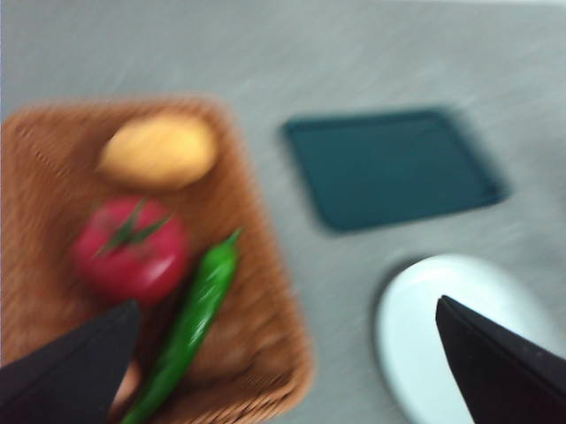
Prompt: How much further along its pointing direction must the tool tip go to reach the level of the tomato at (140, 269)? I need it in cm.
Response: Approximately 15.2 cm

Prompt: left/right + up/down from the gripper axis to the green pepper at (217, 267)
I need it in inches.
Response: Left by 2.4 in, then down by 3.5 in

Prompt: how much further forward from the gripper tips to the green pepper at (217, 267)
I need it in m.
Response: Approximately 0.194 m

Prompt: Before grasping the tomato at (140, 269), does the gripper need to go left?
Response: Yes

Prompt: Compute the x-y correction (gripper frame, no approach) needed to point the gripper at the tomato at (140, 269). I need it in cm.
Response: Left by 10.8 cm, then down by 6.9 cm

